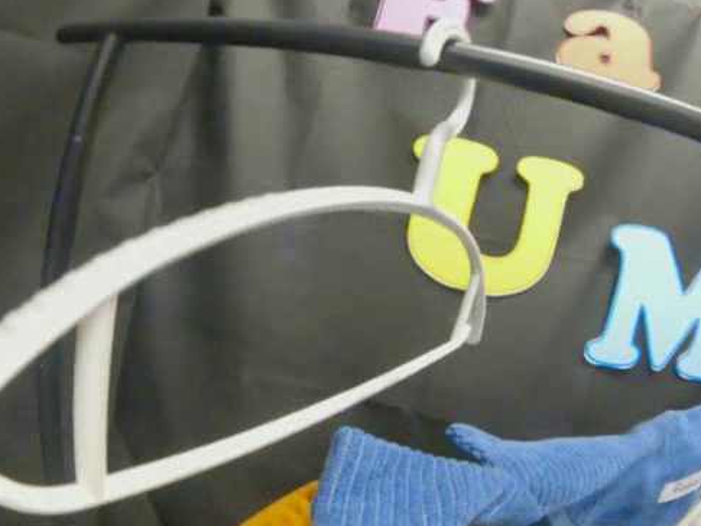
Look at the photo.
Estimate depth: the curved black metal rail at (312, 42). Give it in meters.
~0.224 meters
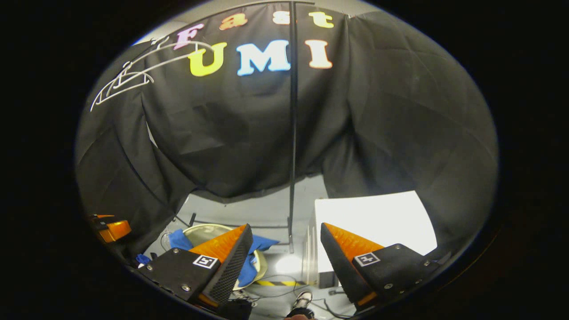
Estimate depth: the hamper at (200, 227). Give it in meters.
~0.493 meters
